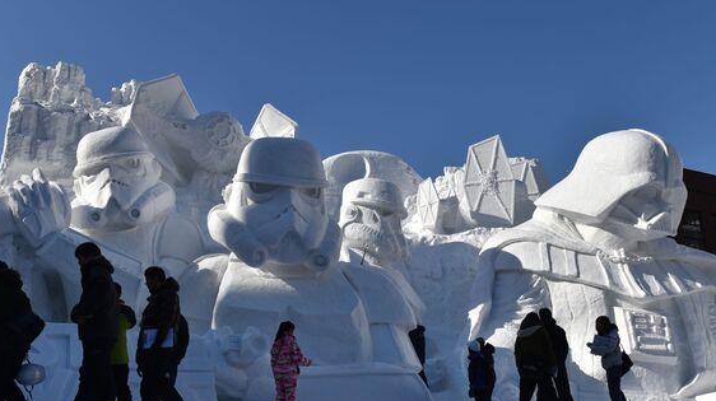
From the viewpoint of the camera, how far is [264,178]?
733 centimetres

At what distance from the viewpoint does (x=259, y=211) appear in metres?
7.29

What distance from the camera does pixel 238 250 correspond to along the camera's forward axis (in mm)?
7150

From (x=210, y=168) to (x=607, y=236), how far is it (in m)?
5.23

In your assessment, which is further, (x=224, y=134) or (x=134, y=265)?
(x=224, y=134)

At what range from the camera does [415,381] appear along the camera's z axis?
659 centimetres

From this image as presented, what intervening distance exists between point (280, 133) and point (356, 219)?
8.75 ft

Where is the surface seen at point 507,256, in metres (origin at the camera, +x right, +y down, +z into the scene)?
(1.66, 0.62, 9.18)

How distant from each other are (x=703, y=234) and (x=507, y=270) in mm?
13537

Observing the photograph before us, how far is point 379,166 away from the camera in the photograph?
13764 millimetres

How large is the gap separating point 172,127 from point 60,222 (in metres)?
3.51

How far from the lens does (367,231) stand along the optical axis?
9.52m

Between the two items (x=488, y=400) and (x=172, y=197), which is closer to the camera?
(x=488, y=400)

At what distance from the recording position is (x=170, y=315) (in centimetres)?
421

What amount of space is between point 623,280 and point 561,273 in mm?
680

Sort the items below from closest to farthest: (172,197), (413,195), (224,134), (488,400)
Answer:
(488,400) → (172,197) → (224,134) → (413,195)

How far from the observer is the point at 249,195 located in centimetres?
739

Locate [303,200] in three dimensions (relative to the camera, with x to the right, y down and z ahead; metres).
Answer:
(-0.49, 0.00, 7.47)

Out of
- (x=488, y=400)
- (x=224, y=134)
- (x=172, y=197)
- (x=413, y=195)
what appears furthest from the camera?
(x=413, y=195)

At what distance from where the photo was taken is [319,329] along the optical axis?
23.5 feet

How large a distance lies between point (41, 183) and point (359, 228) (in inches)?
140

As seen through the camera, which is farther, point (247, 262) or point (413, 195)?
point (413, 195)

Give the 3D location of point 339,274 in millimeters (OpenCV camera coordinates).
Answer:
(-172, 688, 7705)
